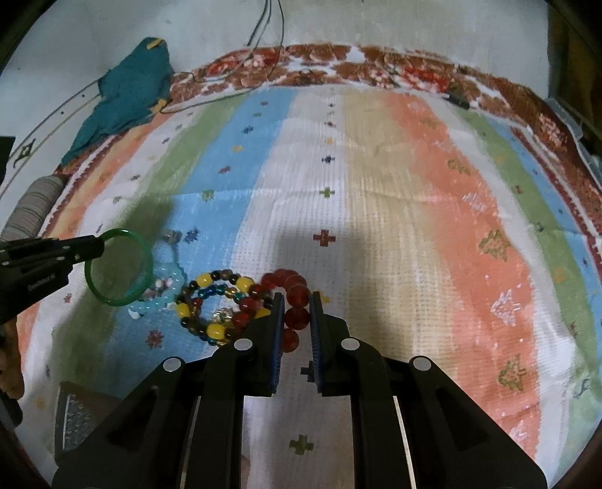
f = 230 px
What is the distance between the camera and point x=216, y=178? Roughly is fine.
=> Depth: 28 cm.
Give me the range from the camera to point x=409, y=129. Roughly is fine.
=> Estimated at 33 cm.
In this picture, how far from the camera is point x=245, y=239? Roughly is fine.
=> Around 22 cm.
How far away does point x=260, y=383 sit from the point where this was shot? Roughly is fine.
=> The camera is 6 cm from point x=260, y=383.
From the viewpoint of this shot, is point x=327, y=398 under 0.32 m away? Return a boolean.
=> true
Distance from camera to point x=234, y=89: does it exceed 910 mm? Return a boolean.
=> false
